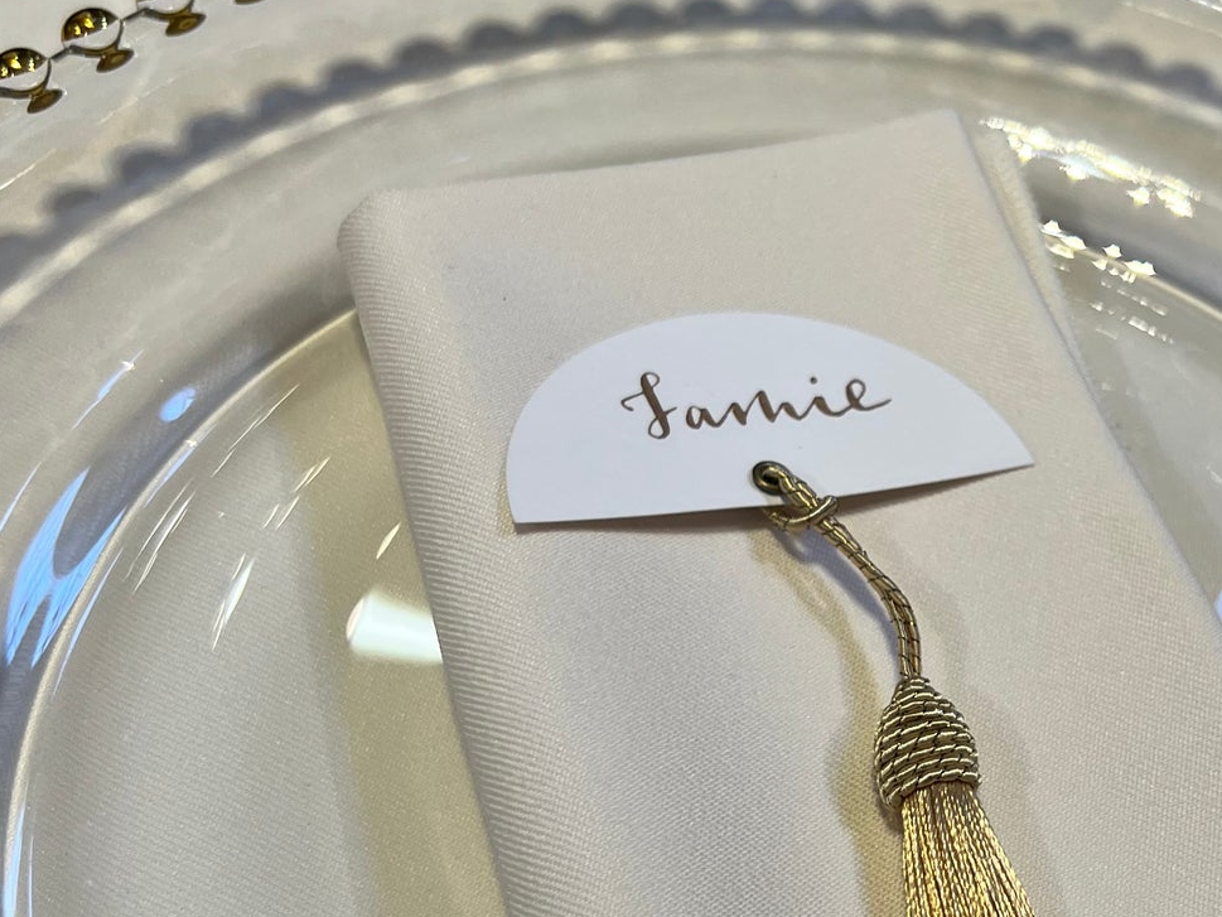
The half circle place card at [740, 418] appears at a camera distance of 333 mm.
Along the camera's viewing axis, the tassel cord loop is 326 mm out.
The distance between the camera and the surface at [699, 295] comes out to 344 mm.
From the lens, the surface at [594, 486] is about 323 mm away.
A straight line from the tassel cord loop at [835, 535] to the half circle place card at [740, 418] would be 22 mm long.
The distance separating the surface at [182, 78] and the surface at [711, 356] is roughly 96 mm.
